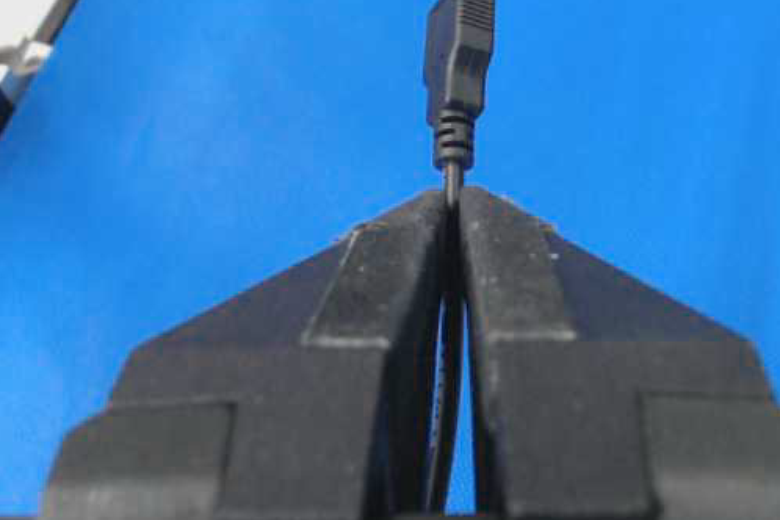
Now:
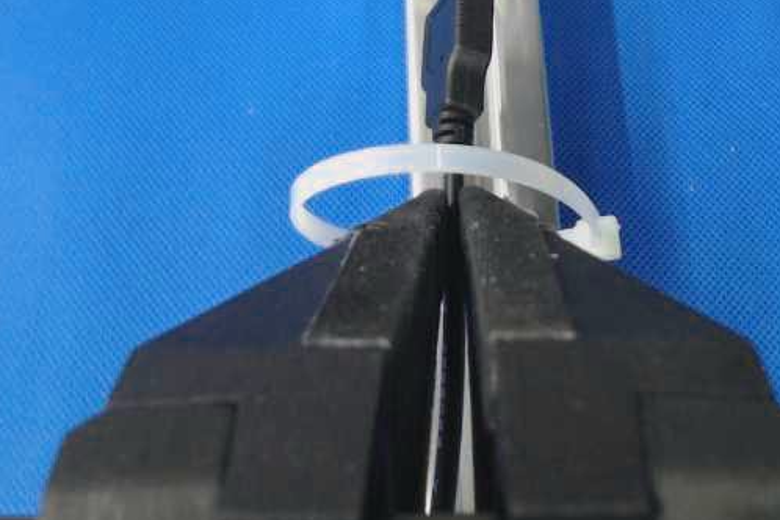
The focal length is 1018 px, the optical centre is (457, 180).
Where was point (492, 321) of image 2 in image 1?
on the gripper
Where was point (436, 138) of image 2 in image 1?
moved
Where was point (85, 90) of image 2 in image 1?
[689, 182]
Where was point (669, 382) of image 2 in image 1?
on the gripper
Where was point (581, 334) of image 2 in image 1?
on the gripper
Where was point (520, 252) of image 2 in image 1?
on the gripper
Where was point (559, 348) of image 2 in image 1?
on the gripper
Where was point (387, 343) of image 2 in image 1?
on the gripper
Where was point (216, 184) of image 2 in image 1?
out of view
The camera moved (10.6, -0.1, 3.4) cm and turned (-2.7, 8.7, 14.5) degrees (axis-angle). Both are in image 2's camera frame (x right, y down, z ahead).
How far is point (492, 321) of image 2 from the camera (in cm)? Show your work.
Same point in image 1: it moves with the camera, so can't triangulate
Estimated depth ~ 10.1 cm
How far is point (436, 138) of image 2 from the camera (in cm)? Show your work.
Same point in image 1: it moved, so can't triangulate
Estimated depth ~ 14.9 cm
